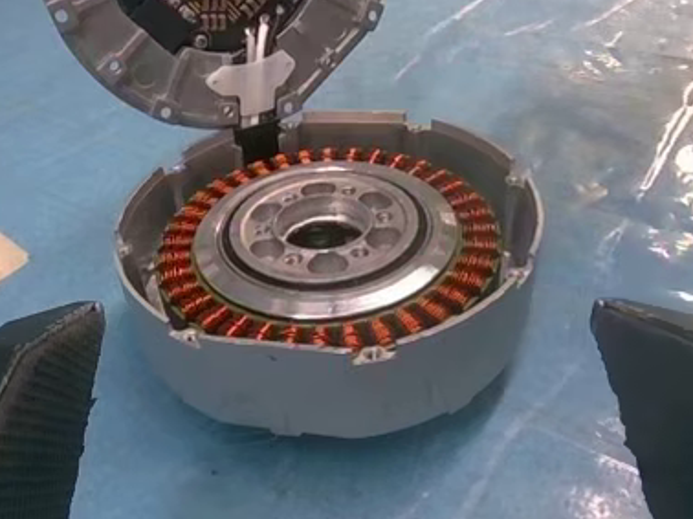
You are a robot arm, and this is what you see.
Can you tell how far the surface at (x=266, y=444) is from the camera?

6.1in.

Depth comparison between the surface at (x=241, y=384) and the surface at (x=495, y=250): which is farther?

The surface at (x=495, y=250).

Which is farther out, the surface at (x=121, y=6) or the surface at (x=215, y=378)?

The surface at (x=121, y=6).

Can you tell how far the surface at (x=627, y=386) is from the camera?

3.9in.

